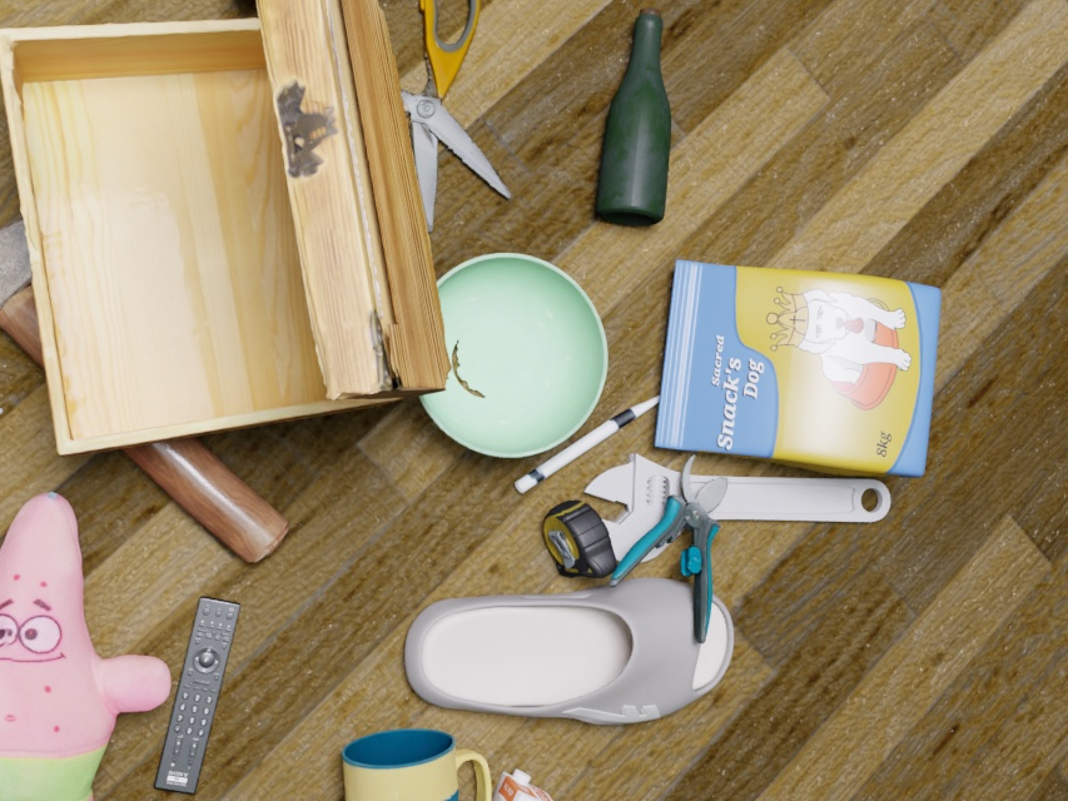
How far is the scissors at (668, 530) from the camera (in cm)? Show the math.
Edges: (693, 457), (609, 585)
Physical size parallel to the image plane ≈ 11.8 cm
Size in pixels = √((693 - 609)² + (585 - 457)²) = 153 px
Focal length ≈ 1150 px
Distance from the camera = focal length × physical size / size in pixels = 1150 × 11.8 / 153 = 88.7 cm
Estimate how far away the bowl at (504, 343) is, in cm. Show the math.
Edges: (511, 252), (512, 459)
Physical size parallel to the image plane ≈ 15.7 cm
Size in pixels = √((512 - 511)² + (459 - 252)²) = 207 px
Distance from the camera = focal length × physical size / size in pixels = 1150 × 15.7 / 207 = 87.2 cm
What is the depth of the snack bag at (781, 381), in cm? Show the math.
Edges: (663, 350), (934, 379)
Physical size parallel to the image plane ≈ 21.9 cm
Size in pixels = √((934 - 663)² + (379 - 350)²) = 273 px
Distance from the camera = focal length × physical size / size in pixels = 1150 × 21.9 / 273 = 92.3 cm
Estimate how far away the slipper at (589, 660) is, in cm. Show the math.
Edges: (406, 676), (735, 639)
Physical size parallel to the image plane ≈ 25.1 cm
Size in pixels = √((735 - 406)² + (676 - 639)²) = 331 px
Distance from the camera = focal length × physical size / size in pixels = 1150 × 25.1 / 331 = 87.2 cm
